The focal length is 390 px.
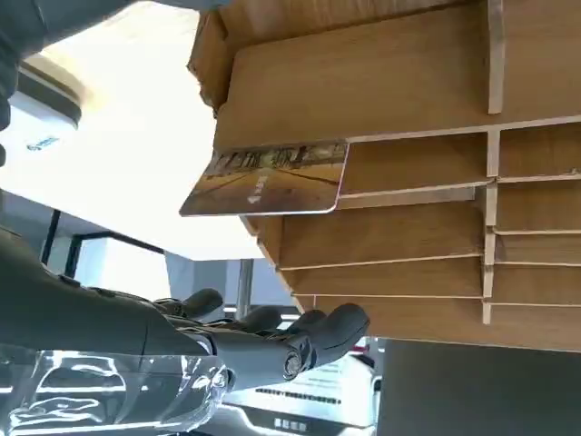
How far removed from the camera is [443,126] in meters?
0.13

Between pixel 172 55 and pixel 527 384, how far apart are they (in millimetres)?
281

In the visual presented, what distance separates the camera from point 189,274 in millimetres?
1459

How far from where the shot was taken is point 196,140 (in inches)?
12.04

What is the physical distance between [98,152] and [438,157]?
0.962ft

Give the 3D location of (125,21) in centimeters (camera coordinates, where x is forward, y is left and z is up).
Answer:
(19.4, 8.4, 10.0)

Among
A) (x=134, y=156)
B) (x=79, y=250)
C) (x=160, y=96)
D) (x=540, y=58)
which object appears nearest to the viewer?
(x=540, y=58)

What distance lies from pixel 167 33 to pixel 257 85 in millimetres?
79

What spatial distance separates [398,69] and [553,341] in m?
0.16

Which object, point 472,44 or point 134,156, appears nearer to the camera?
point 472,44

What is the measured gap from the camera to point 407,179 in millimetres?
152

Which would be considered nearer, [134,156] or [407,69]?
[407,69]

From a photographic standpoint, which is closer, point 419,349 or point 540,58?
point 540,58

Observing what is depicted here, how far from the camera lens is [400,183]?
5.96 inches

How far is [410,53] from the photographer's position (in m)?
0.14

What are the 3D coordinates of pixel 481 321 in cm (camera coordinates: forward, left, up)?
(21.4, -10.2, -5.5)

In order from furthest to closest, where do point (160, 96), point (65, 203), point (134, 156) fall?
1. point (65, 203)
2. point (134, 156)
3. point (160, 96)

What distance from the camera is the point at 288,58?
0.16m

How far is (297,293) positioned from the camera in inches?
8.82

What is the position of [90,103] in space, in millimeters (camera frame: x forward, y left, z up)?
(267, 140, 81)

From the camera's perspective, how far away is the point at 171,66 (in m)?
0.23

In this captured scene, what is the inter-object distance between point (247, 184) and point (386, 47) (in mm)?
72

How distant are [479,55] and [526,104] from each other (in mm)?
24
